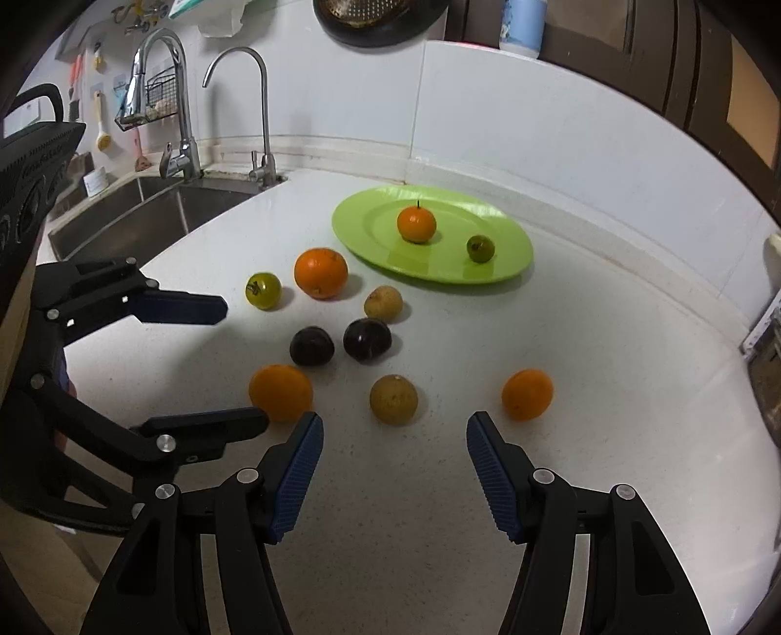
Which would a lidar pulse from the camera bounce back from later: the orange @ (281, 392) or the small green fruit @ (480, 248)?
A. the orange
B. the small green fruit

B.

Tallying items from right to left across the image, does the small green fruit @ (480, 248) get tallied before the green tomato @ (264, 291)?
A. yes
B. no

A.

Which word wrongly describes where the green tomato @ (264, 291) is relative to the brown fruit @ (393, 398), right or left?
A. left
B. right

B.

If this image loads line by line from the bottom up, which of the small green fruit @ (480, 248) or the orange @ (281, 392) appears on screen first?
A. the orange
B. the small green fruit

A.

